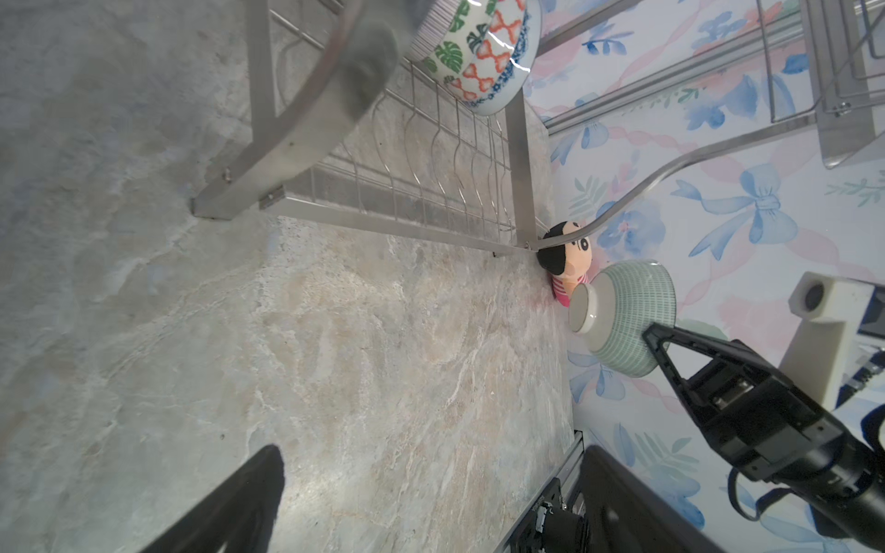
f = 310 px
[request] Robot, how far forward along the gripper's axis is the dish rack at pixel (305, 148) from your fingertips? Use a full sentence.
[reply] Projected onto the approach axis, the distance from the fingertips to the dish rack at pixel (305, 148) comes to 0.072 meters.
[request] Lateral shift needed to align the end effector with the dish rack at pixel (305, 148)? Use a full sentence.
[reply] The off-center distance of the dish rack at pixel (305, 148) from the gripper centerline is 0.050 meters left.
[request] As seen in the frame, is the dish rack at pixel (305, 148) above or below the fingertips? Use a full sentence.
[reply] The dish rack at pixel (305, 148) appears above the fingertips in the frame.
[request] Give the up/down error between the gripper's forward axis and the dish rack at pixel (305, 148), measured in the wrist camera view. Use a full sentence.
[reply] In the tool frame, the up-or-down offset from the tool line to the dish rack at pixel (305, 148) is 0.077 meters up.
